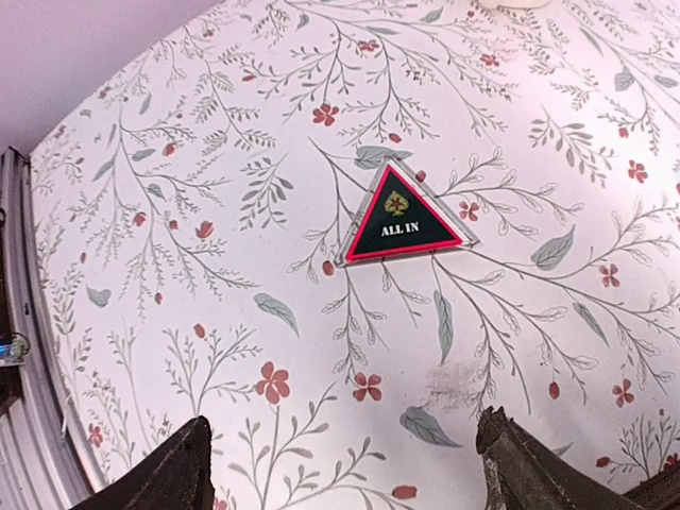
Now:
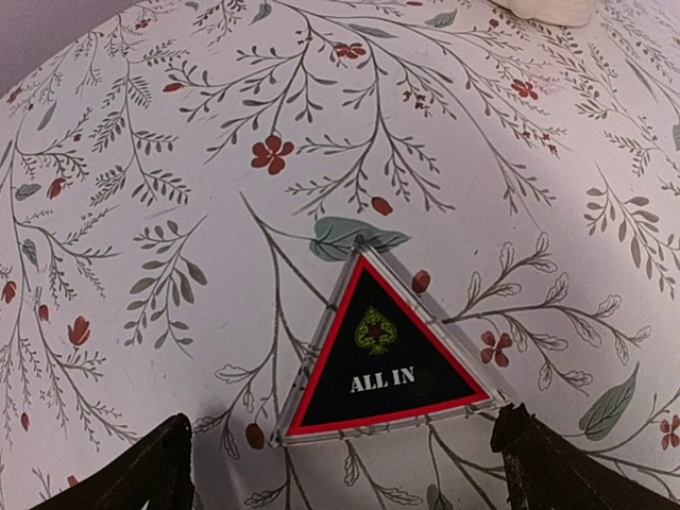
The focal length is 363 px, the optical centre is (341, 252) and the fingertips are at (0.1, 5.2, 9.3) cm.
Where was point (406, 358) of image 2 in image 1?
[413, 217]
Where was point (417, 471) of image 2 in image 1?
[426, 282]
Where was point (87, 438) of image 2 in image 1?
[212, 294]
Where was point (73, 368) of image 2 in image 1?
[201, 252]
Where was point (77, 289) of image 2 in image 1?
[200, 205]
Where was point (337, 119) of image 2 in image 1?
[364, 91]
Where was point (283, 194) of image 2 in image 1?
[335, 136]
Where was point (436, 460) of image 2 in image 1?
[437, 276]
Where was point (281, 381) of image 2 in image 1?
[342, 235]
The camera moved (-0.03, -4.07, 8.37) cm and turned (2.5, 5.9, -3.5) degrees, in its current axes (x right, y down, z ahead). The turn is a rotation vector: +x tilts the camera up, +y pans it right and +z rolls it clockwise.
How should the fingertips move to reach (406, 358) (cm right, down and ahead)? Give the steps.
Same point in image 1: (413, 217)
Lens distortion: small
With the camera's turn undone = (413, 217) rotated by (-2.5, -5.9, 3.5) degrees = (376, 237)
Shift in y = 237 - 358 = -121 px
Pixels from centre = 237 - 252 = -15 px
Depth = (focal length · move down - pixels from centre · move ahead) / shift = (363 · (-4.07) - (-15) · 8.37) / (-121) = (-1477.41 - (-125.55)) / (-121) = -1351.86 / (-121) = 11.2 cm
Right of the camera ≈ 2.1 cm
Down from the camera ≈ 3.4 cm
From the fingertips = (right, down, depth) - fingertips = (2.1, 3.4, 11.2) - (0.1, 5.2, 9.3) = (2.0, -1.8, 1.9) cm
Between the fingers? no
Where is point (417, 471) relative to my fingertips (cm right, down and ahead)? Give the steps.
Same point in image 1: (426, 282)
Lens distortion: too large to triangulate
Depth ≈ 9.2 cm
Right of the camera ≈ 2.2 cm
Down from the camera ≈ 6.4 cm
From the fingertips = (right, down, depth) - fingertips = (2.2, 6.4, 9.2) - (0.1, 5.2, 9.3) = (2.1, 1.2, -0.1) cm
Between the fingers? maybe
